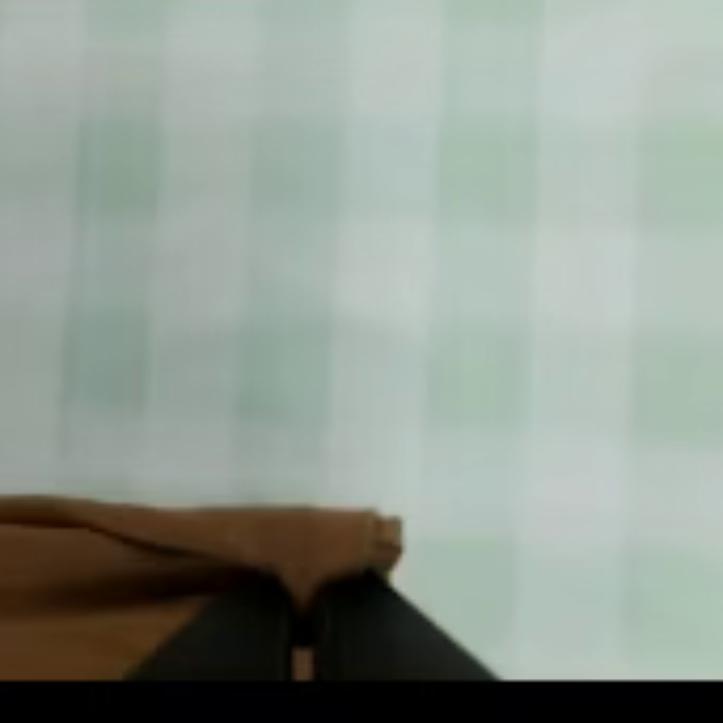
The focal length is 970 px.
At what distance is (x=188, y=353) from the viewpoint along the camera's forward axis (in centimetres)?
41.4

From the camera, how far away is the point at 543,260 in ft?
1.32

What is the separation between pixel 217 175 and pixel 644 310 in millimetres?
187

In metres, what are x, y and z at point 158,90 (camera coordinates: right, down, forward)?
(-0.090, -0.120, 0.426)

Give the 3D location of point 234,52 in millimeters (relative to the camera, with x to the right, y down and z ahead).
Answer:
(-56, -135, 424)

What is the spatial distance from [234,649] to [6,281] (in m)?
0.33

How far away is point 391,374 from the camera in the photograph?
1.324 feet

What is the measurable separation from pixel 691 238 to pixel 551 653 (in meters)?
0.17

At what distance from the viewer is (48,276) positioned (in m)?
0.42

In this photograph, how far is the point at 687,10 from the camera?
0.41 meters

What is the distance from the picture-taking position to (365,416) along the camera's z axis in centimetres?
40.3

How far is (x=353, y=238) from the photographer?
41.2cm

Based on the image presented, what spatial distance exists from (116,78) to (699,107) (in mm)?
247

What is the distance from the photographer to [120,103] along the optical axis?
42.8cm

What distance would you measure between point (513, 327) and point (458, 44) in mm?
123

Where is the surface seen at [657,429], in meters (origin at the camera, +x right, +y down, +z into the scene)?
(0.116, 0.027, 0.390)

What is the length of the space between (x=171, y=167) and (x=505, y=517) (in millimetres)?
207

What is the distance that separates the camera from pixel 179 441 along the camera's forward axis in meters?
0.41
